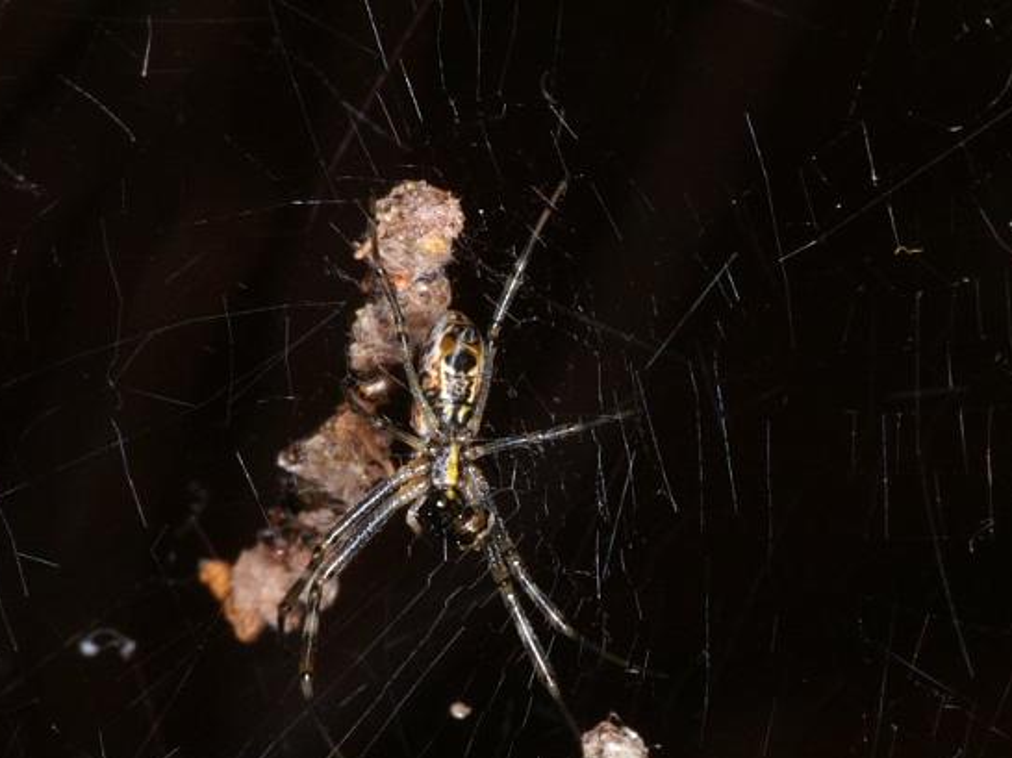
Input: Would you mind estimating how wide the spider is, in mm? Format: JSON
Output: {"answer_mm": 8}
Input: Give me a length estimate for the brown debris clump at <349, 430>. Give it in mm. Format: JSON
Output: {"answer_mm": 15}
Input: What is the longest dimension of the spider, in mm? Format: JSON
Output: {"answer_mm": 17}
